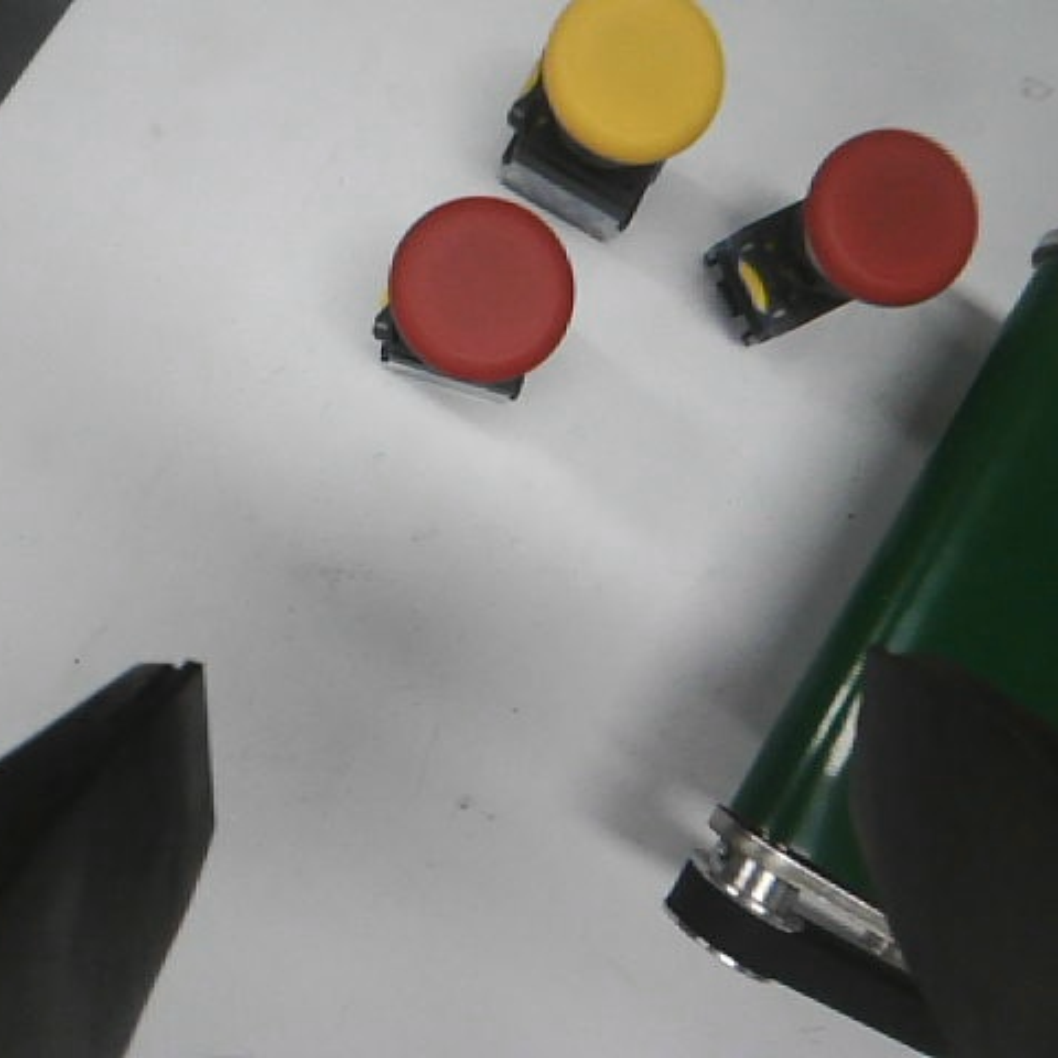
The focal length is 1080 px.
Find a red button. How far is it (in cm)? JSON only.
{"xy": [479, 274], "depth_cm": 22.0}
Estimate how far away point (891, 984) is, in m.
0.24
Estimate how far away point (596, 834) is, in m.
0.30
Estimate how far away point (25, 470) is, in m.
0.28
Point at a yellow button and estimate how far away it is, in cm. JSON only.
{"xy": [631, 67], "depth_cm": 22.6}
